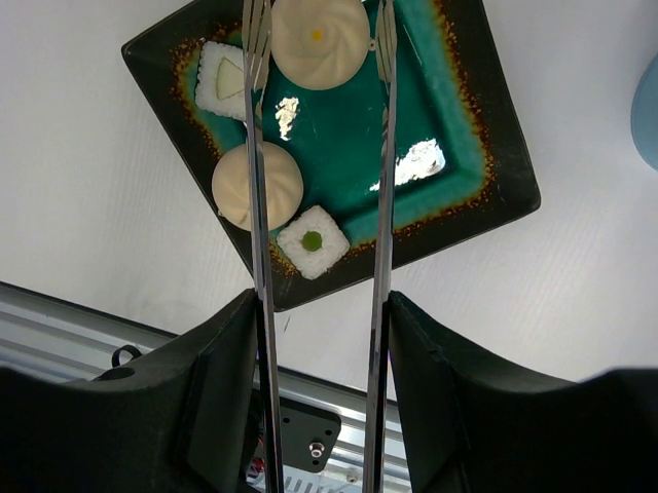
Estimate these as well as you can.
Operator: I'm aiming for the tray located at (494,195): left or right from here? Answer in a sentence.
Robot: Relative to the end effector, the tray located at (494,195) falls on the right.
Operator: How far forward must the end effector still travel before its fingertips draw level with the tray located at (494,195)? A rough figure will do. Answer in a sentence.
Robot: Along where the gripper points, the separation between its tips and the tray located at (494,195) is 121 mm.
Operator: Side offset from my fingertips to the bun located at (320,41)? A rough figure will do. Answer in a sentence.
Robot: The side offset from the fingertips to the bun located at (320,41) works out to 5 mm to the left.
Operator: Would a 300 mm advance of the TCP along its approach vector fall short of the bun located at (320,41)?
Robot: nope
